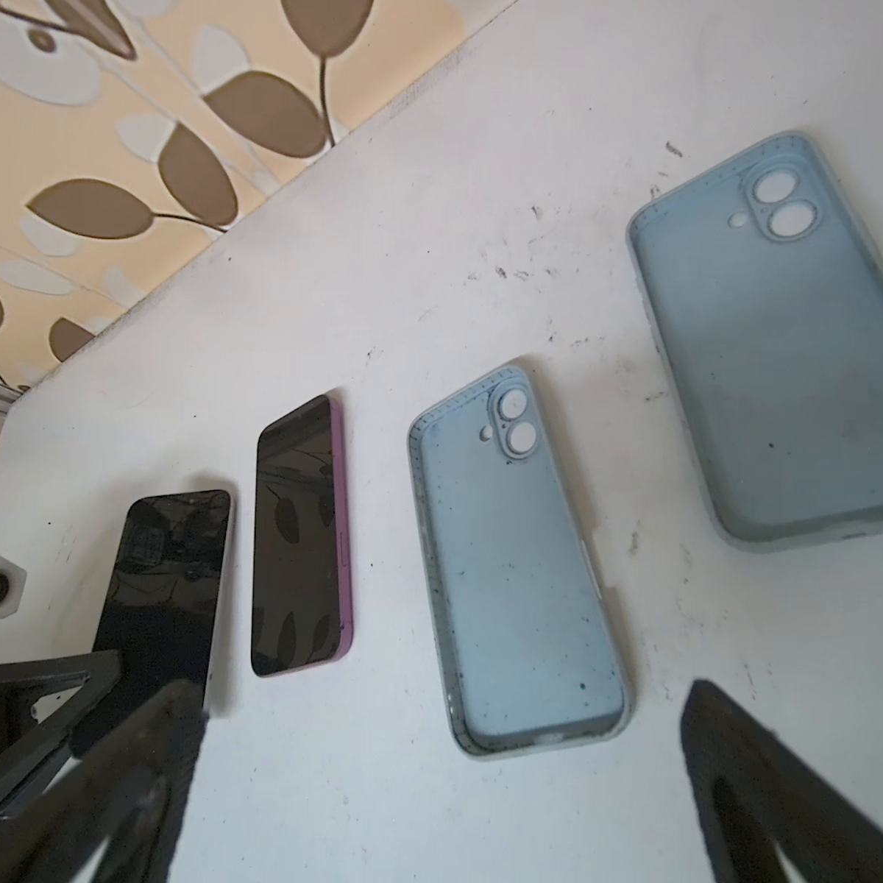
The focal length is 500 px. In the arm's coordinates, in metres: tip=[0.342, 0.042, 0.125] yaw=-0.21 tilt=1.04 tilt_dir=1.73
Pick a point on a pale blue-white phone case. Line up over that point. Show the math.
Pale blue-white phone case: pixel (530, 667)
Spot straight below the gripper: (598, 703)
Gap right in the picture ≈ -0.025 m
Gap up in the picture ≈ 0.012 m
Picture right, in the arm's axes = (cos(yaw), sin(yaw)) = (cos(-0.21), sin(-0.21)) = (0.978, -0.208)
Picture up, in the arm's axes = (-sin(yaw), cos(yaw)) = (0.208, 0.978)
Move = gap right · picture right + gap up · picture up = -0.025 · (0.978, -0.208) + 0.012 · (0.208, 0.978) = (-0.022, 0.017) m
Goal = tip + move = (0.342, 0.042) + (-0.022, 0.017) = (0.320, 0.059) m
Length of the move = √((-0.022)² + 0.017²) = 0.028 m
Lined up before the move (within 0.02 m)? 0.028 ≥ 0.02, so no
